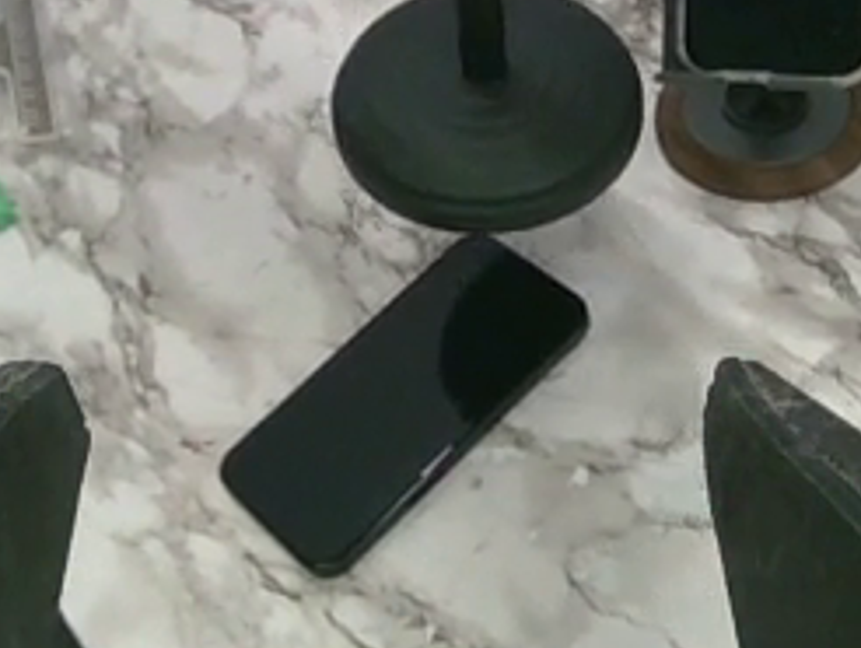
Operator: one word, left or right: which side of the black phone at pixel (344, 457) is the stand at pixel (502, 134) on in the picture?
Robot: right
Operator: Which direction on screen, down or up, brings the black phone to the stand at pixel (502, 134)?
Robot: up
